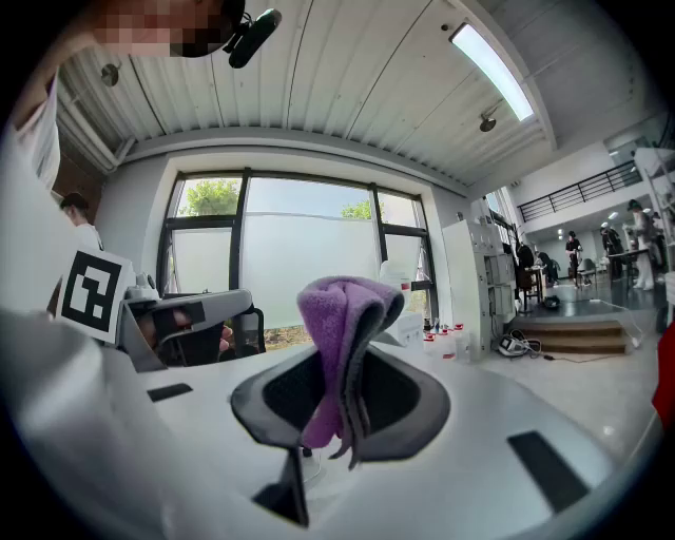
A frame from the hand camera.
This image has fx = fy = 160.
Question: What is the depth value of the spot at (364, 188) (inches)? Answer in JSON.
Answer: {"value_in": 83.9}

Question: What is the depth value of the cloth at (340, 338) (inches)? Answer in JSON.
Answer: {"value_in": 3.5}

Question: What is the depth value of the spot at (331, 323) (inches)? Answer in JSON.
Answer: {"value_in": 3.6}

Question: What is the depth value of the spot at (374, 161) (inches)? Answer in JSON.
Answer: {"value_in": 71.8}

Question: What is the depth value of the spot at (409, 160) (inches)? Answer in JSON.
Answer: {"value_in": 77.4}

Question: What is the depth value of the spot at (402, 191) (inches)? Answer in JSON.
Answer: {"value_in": 92.2}

